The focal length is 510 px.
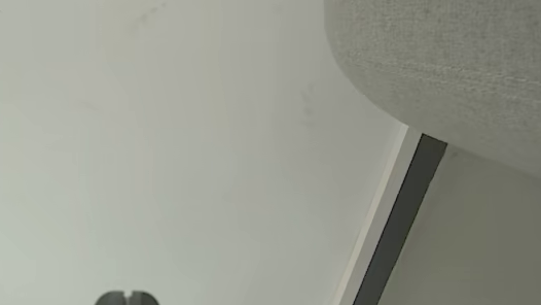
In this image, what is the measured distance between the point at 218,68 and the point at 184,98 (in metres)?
0.05

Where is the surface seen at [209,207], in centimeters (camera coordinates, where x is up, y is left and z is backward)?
(-7.0, 7.9, -67.4)

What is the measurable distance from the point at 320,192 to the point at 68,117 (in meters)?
0.34

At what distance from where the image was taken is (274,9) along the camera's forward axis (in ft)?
2.12

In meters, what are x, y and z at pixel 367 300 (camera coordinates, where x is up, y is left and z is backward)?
(-0.218, -0.145, -0.778)

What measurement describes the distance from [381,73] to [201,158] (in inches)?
13.43

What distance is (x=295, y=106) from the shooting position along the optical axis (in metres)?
0.68

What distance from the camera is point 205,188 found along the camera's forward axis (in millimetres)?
666

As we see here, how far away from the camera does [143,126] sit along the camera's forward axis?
0.62m

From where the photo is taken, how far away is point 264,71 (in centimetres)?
65.8

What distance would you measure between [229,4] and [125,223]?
0.938 ft

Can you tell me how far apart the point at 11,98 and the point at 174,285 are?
327 mm

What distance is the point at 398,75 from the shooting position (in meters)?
0.34

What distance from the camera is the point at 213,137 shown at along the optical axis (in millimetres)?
655

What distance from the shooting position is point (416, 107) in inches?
13.45

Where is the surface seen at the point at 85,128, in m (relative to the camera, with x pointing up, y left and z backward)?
(0.035, 0.221, -0.601)

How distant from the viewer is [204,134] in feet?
2.13

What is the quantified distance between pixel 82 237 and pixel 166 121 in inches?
7.31
